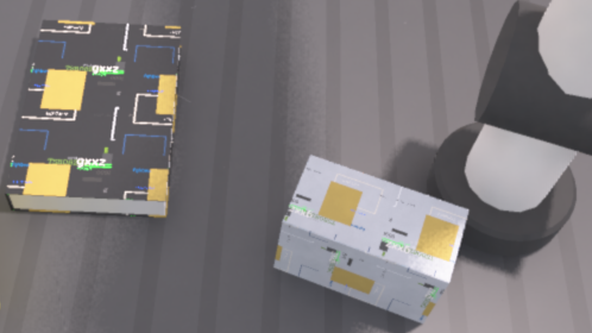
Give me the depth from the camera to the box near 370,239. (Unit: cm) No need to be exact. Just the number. 59
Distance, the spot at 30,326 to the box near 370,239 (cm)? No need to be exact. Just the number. 27
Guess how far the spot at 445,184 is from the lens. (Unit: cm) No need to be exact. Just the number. 68
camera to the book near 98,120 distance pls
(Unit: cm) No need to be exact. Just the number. 69
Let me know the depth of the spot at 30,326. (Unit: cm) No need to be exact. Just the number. 61
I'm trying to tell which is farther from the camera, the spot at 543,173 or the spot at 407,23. spot at 407,23
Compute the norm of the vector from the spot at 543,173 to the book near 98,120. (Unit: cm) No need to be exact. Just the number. 37
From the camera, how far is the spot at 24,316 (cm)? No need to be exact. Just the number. 61
